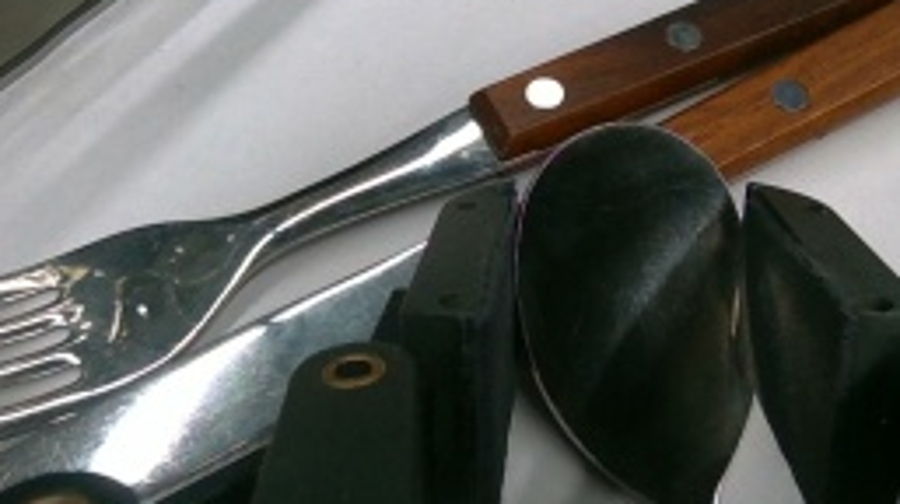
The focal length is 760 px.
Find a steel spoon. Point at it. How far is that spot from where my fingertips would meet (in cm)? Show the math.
Where the fingertips would meet: at (628, 249), depth ≈ 11.4 cm
Steel spoon: at (628, 288), depth ≈ 8.7 cm
Forward = object depth − fingertip depth = 8.7 − 11.4 = -2.7 cm
Right of the fingertips ≈ -0.2 cm
Down from the fingertips ≈ 0.3 cm
Straight-line distance = √(forward² + right² + down²) = √((-2.7)² + (-0.2)² + 0.3²) = 2.7 cm
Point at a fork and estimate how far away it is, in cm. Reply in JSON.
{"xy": [169, 267], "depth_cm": 10.9}
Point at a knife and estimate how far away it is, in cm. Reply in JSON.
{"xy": [873, 50], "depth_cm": 13.1}
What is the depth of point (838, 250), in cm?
7.9
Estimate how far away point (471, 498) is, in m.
0.072
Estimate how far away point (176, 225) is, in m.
0.112
